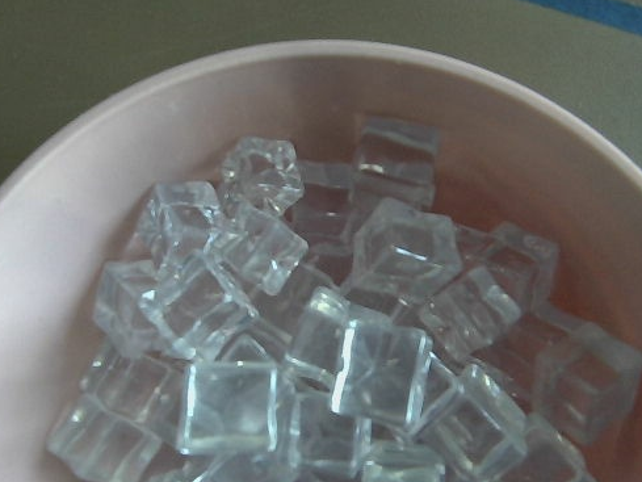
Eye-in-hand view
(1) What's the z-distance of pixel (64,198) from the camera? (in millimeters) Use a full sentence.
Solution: The range from the camera to pixel (64,198) is 158 millimetres.
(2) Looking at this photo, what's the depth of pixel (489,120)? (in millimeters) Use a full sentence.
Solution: Pixel (489,120) has a depth from the camera of 149 millimetres.
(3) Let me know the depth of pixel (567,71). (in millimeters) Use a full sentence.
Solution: The depth at pixel (567,71) is 231 millimetres.
